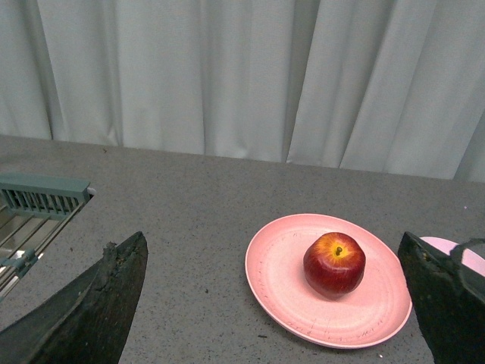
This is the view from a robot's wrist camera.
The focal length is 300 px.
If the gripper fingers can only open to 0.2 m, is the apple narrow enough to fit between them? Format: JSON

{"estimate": true}

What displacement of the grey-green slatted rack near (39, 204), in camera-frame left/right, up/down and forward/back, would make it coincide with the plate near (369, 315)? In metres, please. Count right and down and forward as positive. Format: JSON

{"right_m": 0.598, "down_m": 0.130, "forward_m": -0.246}

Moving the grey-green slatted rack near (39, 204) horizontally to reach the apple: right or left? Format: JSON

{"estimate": "right"}

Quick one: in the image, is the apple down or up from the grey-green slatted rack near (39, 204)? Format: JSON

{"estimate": "down"}

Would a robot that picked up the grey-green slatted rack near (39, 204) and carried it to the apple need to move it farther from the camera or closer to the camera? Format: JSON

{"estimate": "closer"}

